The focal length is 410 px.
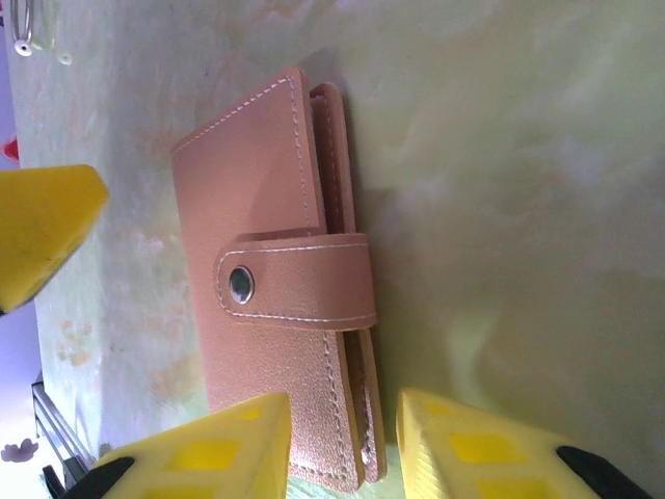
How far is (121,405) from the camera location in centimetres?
27.4

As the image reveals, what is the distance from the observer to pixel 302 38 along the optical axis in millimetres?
116

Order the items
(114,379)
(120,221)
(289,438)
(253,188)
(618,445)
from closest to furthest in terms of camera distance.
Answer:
1. (618,445)
2. (289,438)
3. (253,188)
4. (120,221)
5. (114,379)

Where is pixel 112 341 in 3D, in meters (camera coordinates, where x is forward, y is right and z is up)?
(0.274, -0.152, -0.062)

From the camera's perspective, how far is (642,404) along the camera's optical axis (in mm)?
67

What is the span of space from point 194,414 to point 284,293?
12.3 cm

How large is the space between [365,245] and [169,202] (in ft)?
0.415

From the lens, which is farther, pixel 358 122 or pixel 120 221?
pixel 120 221

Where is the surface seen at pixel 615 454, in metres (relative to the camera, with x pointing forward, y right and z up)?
(0.070, 0.049, -0.036)

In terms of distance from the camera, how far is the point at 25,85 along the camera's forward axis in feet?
1.329

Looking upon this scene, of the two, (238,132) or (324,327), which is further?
(238,132)

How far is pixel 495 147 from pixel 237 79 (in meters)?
0.098

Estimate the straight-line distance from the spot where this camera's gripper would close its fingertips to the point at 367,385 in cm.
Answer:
1.1

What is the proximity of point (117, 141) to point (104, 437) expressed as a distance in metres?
0.233

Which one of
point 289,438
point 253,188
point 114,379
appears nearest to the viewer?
point 289,438

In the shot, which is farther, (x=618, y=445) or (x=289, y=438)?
(x=289, y=438)

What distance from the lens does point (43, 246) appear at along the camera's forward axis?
0.505 ft

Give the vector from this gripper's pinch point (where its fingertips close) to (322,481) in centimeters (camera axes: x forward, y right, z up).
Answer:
(1.4, -0.5, -2.5)

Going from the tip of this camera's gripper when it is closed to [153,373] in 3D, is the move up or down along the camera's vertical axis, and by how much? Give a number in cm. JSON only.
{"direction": "down", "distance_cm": 3.3}

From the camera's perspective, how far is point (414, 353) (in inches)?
3.88

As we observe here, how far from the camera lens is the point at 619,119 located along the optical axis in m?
0.065

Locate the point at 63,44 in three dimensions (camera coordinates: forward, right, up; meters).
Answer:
(0.293, -0.199, 0.151)

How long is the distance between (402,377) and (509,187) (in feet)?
0.173

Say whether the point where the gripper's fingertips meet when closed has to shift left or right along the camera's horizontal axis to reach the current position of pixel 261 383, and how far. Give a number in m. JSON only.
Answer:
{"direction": "left", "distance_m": 0.024}

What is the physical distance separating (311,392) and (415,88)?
0.079m

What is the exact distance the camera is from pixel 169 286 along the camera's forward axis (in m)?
0.198

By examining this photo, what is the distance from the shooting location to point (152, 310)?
0.217 metres
